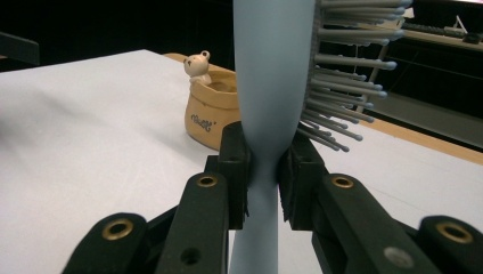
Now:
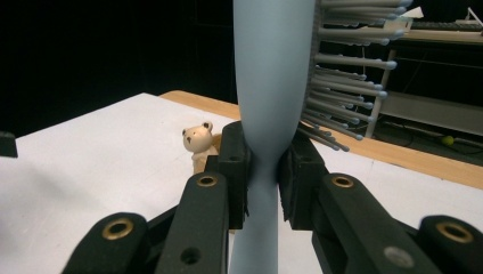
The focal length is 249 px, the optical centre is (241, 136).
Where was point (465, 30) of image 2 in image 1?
[450, 35]
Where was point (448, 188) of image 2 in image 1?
[398, 142]
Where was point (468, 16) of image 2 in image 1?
[456, 24]
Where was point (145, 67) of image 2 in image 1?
[144, 36]
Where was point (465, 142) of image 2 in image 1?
hidden
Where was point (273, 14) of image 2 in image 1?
moved
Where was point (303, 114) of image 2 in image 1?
on the gripper
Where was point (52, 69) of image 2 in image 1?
[53, 23]
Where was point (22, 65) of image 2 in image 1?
[22, 14]
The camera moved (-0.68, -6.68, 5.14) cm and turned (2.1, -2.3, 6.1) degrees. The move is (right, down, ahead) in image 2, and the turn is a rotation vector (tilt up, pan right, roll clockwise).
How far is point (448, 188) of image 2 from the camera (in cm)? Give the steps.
In image 1: (398, 142)
Lens distortion: small
Corrected for the turn = (398, 142) rotated by (-2.1, 2.3, -6.1) degrees = (413, 134)
Parallax in y = 134 - 188 = -54 px
Pixels from centre = 134 - 136 = -2 px
Depth = (focal length * move down - pixels from centre * move ahead) / parallax = (249 * (-6.68) - (-2) * 5.14) / (-54) = (-1663.32 - (-10.28)) / (-54) = -1653.04 / (-54) = 30.6 cm
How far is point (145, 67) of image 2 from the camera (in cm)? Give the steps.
In image 1: (144, 36)
Lens distortion: small
Corrected for the turn = (144, 36) rotated by (-2.1, 2.3, -6.1) degrees = (147, 58)
Parallax in y = 58 - 67 = -9 px, too small to triangulate
Depth ~ 131.7 cm
